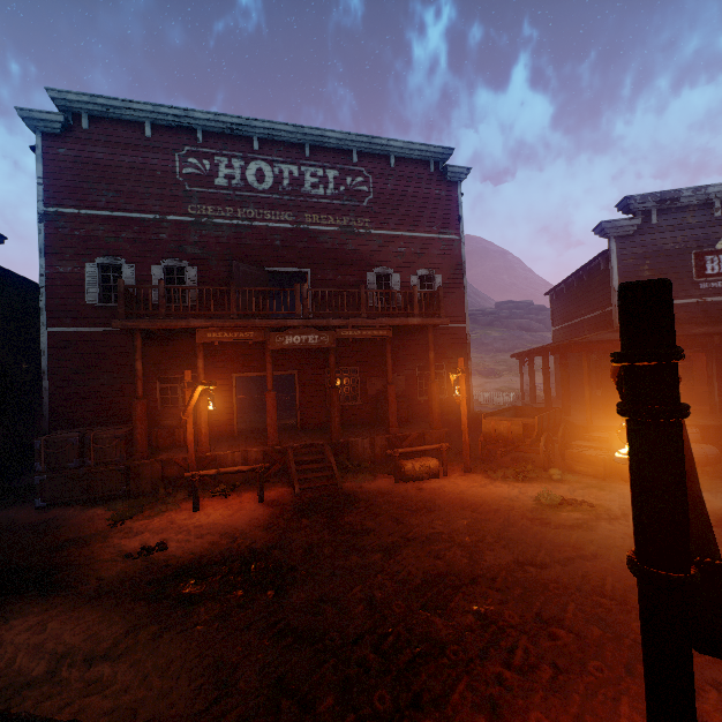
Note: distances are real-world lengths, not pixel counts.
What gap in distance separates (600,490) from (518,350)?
1814 inches

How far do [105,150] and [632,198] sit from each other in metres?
18.6

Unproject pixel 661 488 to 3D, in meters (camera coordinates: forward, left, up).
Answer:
(1.42, -1.15, -0.49)

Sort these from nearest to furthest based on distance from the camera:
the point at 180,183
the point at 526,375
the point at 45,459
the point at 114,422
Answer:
the point at 45,459, the point at 114,422, the point at 180,183, the point at 526,375

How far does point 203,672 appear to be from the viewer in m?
3.89

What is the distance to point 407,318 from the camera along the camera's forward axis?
1232cm

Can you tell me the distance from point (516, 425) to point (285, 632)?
7881 millimetres

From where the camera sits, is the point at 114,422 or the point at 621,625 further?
the point at 114,422

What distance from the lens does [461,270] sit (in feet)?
55.2

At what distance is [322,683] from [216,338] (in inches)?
343

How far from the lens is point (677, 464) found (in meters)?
1.40

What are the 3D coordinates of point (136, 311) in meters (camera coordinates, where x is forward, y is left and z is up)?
(10.05, 6.13, 1.34)

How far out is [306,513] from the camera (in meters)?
8.29

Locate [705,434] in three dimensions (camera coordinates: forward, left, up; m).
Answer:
(11.40, -10.55, -2.25)

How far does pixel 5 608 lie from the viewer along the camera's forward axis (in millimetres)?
5187

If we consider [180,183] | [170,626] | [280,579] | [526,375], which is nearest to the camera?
[170,626]

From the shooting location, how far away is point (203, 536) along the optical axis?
7.31 meters

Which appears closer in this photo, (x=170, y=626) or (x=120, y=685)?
(x=120, y=685)

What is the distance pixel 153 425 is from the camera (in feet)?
42.0

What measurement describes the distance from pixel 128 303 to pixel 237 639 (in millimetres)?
9561

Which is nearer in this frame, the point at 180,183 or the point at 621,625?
the point at 621,625

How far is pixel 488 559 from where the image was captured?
5948 mm

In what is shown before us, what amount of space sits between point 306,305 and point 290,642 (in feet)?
28.8
